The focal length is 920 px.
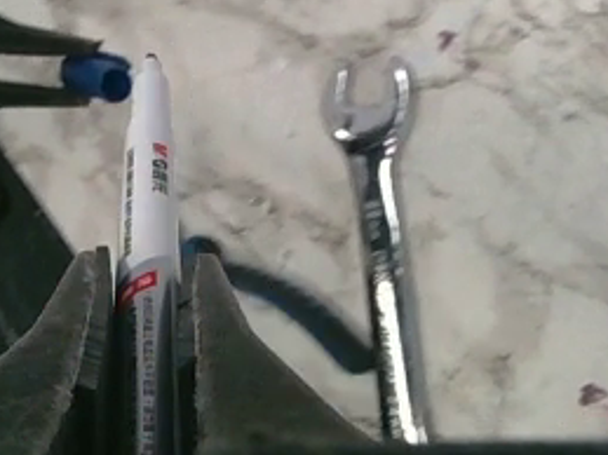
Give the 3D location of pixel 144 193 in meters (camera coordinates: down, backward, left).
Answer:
(-0.006, -0.157, 0.028)

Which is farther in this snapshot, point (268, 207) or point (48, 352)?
point (268, 207)

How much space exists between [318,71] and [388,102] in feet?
0.143

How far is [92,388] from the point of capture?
0.091 meters

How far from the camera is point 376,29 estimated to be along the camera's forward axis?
0.413 m

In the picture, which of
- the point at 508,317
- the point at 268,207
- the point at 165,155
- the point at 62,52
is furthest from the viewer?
the point at 268,207

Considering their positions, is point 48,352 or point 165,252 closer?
point 48,352

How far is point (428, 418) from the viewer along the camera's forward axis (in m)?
0.373

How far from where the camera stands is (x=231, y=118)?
1.484 ft

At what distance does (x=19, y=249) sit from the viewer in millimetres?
525

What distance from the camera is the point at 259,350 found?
0.337ft

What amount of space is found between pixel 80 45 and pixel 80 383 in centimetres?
19.7

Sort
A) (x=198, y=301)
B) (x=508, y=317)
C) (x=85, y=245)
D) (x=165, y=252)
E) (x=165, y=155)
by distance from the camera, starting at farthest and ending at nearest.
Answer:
(x=85, y=245)
(x=508, y=317)
(x=165, y=155)
(x=165, y=252)
(x=198, y=301)

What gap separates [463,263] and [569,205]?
4.7 centimetres

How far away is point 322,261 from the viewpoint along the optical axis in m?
0.412

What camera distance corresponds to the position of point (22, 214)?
20.82 inches

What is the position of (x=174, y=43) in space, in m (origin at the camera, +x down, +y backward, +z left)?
(-0.098, -0.482, 0.069)

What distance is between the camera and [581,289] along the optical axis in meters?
0.349

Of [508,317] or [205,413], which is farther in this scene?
[508,317]

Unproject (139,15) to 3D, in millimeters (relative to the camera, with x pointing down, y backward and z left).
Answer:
(-118, -500, 92)

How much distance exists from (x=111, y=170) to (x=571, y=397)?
0.265 m

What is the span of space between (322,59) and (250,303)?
118mm

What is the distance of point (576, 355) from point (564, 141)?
7.9cm
